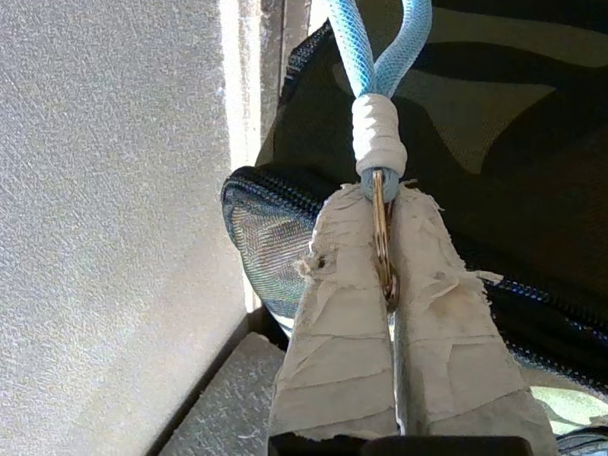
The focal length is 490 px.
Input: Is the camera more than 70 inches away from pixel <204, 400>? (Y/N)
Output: N
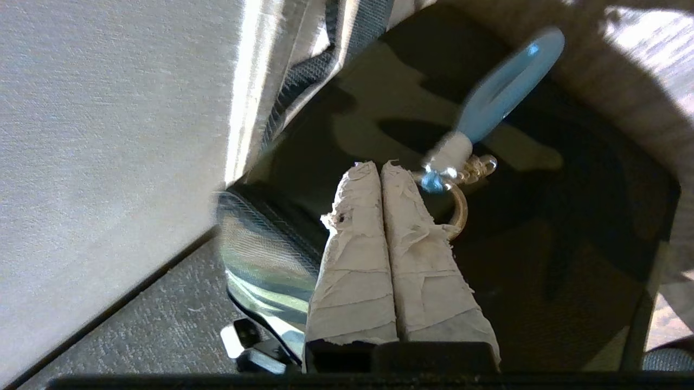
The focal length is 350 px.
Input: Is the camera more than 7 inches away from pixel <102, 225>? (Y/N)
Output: Y
